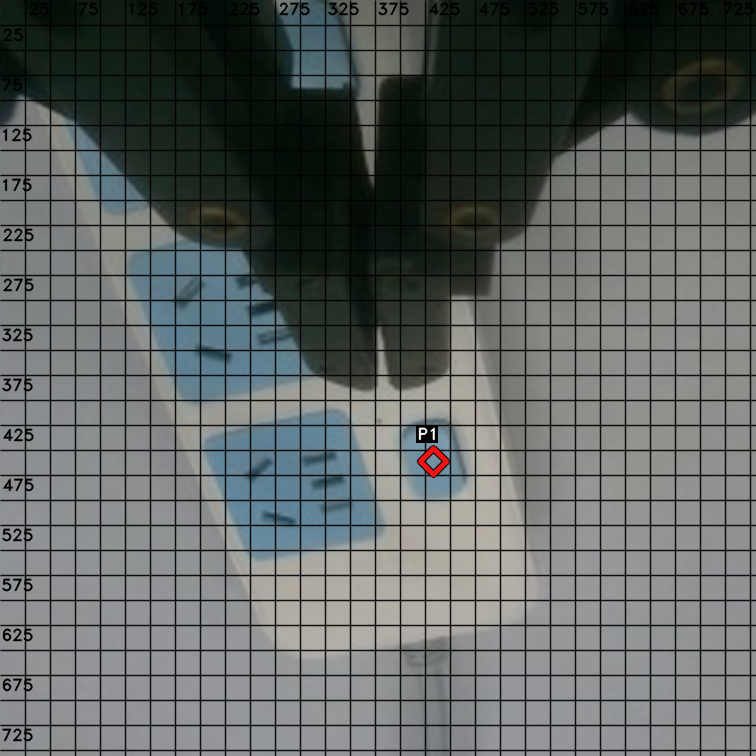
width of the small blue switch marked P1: 0.4 in
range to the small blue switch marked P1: 5.9 in
